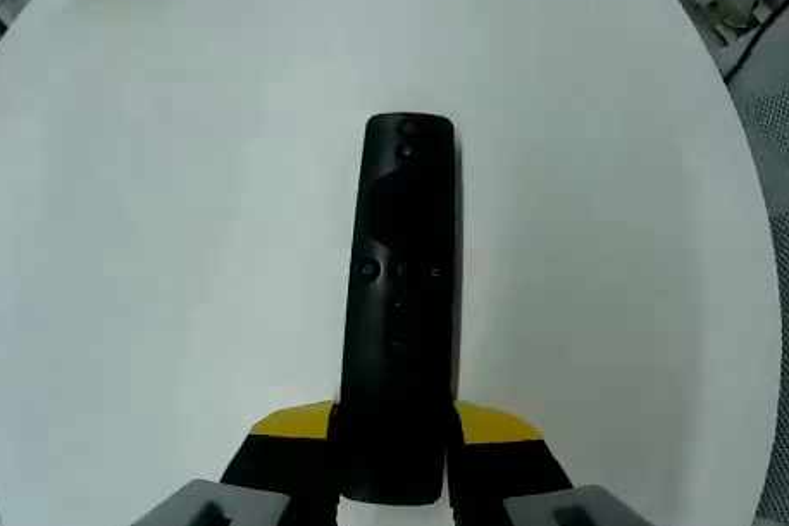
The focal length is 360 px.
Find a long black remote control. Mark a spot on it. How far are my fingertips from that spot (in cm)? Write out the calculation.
Where the fingertips would meet: pixel (391, 362), depth ~ 12.4 cm
Long black remote control: pixel (391, 418), depth ~ 10.1 cm
Ahead = object depth - fingertip depth = 10.1 - 12.4 = -2.3 cm
Right of the fingertips ~ 0.1 cm
Down from the fingertips ~ 1.0 cm
Total distance = sqrt(ahead**2 + right**2 + down**2) = sqrt((-2.3)**2 + 0.1**2 + 1.0**2) = 2.5 cm
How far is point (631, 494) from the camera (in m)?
0.099
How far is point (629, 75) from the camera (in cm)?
17.1
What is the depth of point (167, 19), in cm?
21.3
